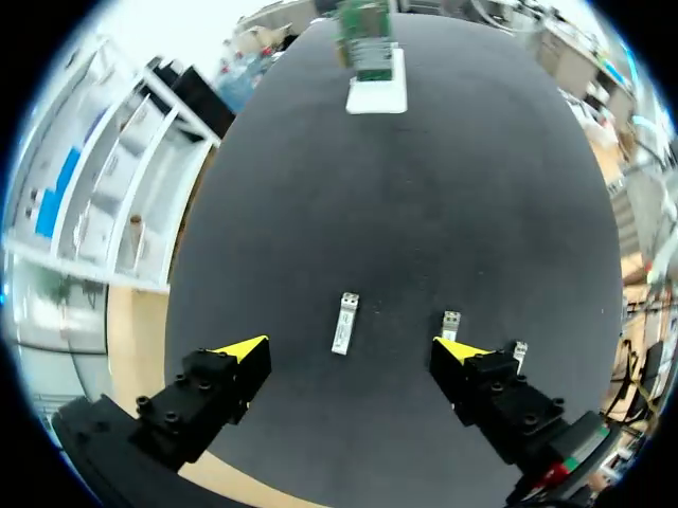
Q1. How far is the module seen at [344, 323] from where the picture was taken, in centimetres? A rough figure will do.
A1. 20 centimetres

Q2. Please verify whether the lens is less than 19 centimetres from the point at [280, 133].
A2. no

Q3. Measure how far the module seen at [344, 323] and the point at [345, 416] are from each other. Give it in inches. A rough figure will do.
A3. 4 inches

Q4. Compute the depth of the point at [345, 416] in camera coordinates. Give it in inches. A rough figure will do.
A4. 7 inches

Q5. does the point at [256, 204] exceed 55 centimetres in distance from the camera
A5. no

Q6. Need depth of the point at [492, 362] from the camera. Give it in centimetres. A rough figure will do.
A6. 7 centimetres

